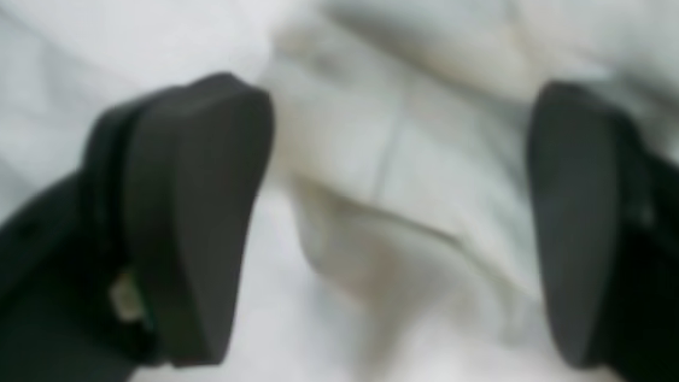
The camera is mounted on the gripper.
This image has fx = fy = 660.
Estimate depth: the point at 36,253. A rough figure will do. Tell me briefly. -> Close to 76 millimetres.
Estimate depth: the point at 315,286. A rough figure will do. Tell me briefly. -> Close to 137 millimetres.
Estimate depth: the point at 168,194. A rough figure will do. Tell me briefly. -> Close to 82 millimetres.
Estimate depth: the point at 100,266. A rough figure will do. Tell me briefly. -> Close to 84 millimetres.
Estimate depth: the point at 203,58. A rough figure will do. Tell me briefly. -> Close to 143 millimetres.
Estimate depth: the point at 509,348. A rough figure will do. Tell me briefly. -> Close to 118 millimetres.
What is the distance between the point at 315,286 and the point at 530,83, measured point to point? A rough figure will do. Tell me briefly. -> My estimate is 59 millimetres.
